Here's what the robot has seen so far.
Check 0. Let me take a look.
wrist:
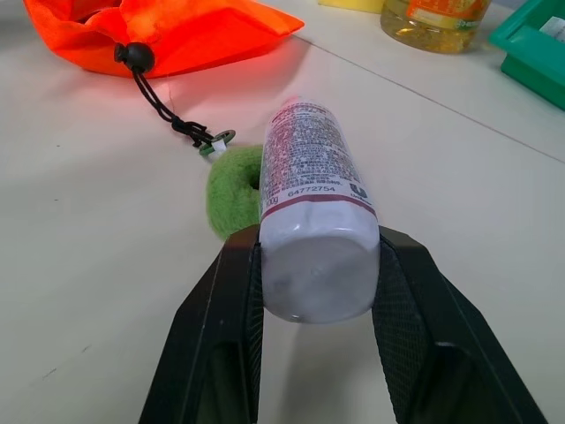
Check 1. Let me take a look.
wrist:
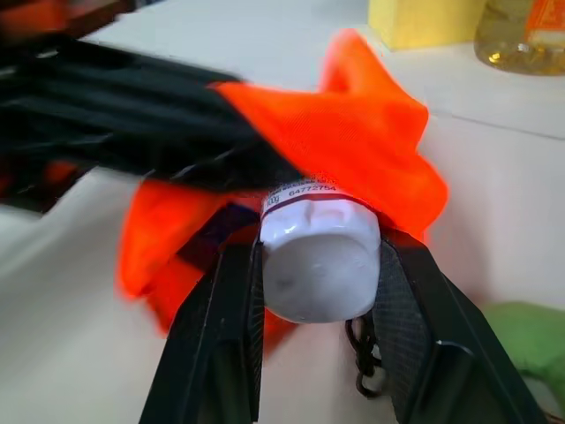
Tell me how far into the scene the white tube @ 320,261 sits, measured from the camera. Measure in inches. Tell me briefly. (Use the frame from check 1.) The white tube @ 320,261 sits about 3.1 inches away.
